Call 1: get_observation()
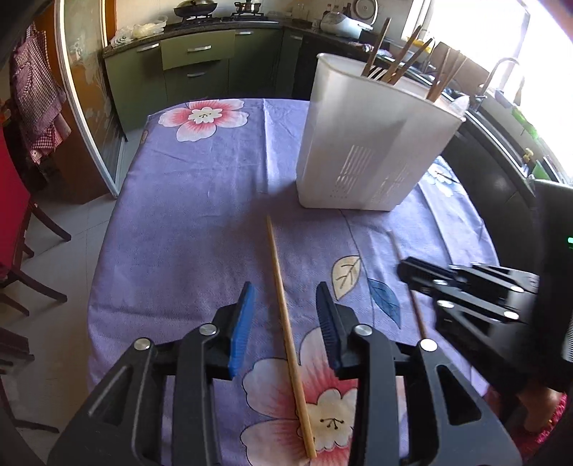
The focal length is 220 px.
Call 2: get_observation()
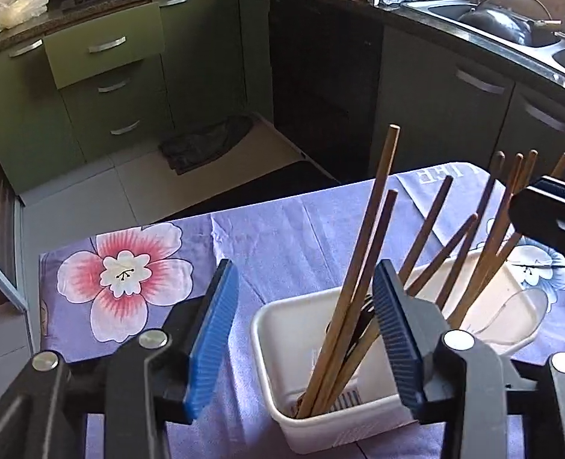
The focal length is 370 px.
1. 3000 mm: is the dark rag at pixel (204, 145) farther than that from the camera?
nope
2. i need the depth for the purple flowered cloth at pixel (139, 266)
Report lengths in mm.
Estimated at 393 mm.
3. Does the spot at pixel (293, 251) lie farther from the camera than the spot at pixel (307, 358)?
yep
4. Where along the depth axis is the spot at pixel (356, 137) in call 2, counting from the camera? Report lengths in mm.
1192 mm or so.
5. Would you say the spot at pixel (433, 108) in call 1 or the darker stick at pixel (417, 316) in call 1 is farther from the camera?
The darker stick at pixel (417, 316) in call 1 is the farther one.
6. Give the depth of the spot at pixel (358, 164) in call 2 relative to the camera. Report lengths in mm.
Close to 1258 mm.
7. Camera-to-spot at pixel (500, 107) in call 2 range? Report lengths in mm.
Estimated at 666 mm.
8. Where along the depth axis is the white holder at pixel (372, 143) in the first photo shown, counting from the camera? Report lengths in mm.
Approximately 166 mm.
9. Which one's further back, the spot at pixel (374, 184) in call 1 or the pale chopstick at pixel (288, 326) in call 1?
The spot at pixel (374, 184) in call 1 is further.
